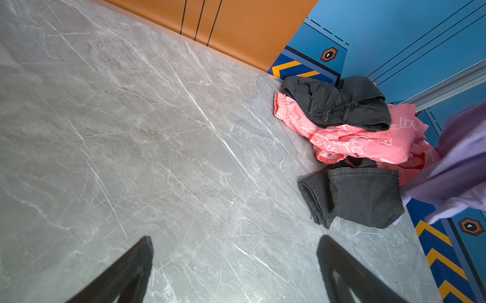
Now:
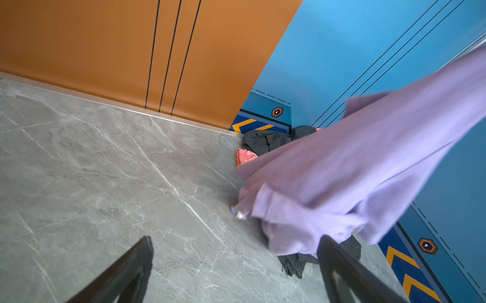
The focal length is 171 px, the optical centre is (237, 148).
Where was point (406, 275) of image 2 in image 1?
[433, 249]
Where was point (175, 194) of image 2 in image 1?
[211, 128]
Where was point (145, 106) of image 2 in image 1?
[180, 31]
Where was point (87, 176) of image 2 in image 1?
[127, 95]
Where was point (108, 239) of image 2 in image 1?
[150, 159]
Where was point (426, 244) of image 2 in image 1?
[470, 224]
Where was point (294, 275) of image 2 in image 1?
[322, 225]
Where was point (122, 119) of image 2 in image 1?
[158, 41]
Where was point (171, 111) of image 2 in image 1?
[208, 41]
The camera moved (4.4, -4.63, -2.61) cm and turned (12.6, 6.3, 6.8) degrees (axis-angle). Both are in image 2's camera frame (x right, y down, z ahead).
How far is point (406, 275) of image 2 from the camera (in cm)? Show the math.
Same point in image 1: (433, 249)
Lens distortion: small, but non-square pixels can throw off triangulation
Depth: about 59.1 cm
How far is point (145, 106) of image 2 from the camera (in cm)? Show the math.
Same point in image 1: (180, 31)
Lens distortion: small, but non-square pixels can throw off triangulation
Depth: about 50.3 cm
